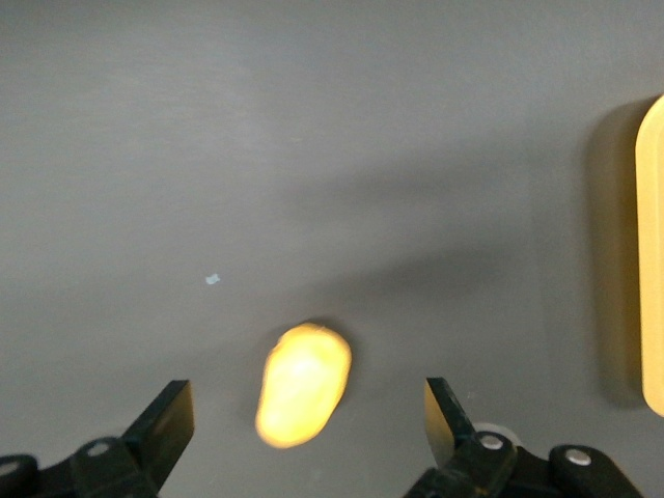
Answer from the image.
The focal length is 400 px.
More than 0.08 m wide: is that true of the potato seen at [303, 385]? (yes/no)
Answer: No.
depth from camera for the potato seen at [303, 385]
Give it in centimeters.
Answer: 28.7 cm.
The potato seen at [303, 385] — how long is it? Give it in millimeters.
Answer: 91 mm.
